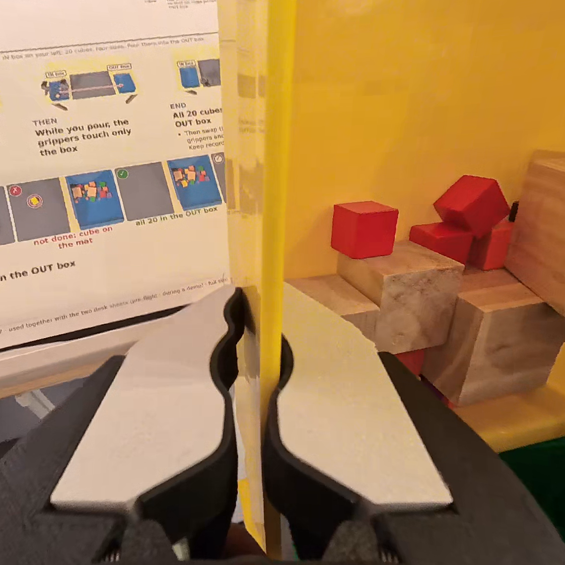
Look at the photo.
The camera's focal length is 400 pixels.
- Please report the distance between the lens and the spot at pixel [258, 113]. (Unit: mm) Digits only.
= 76
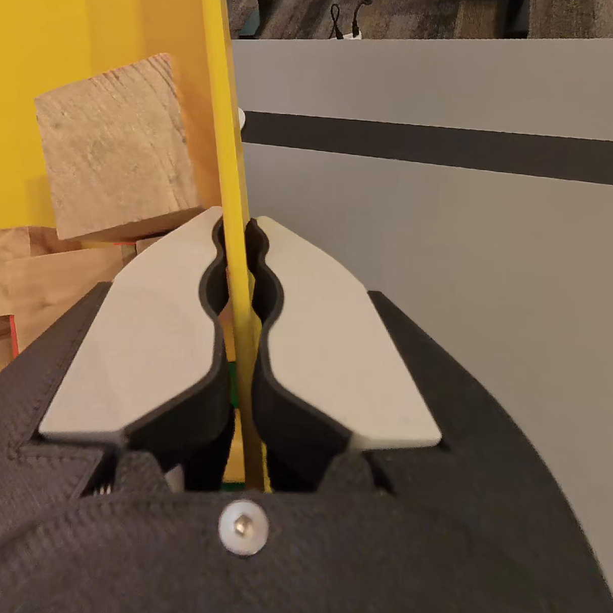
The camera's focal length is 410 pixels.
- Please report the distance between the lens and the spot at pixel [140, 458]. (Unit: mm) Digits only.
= 60
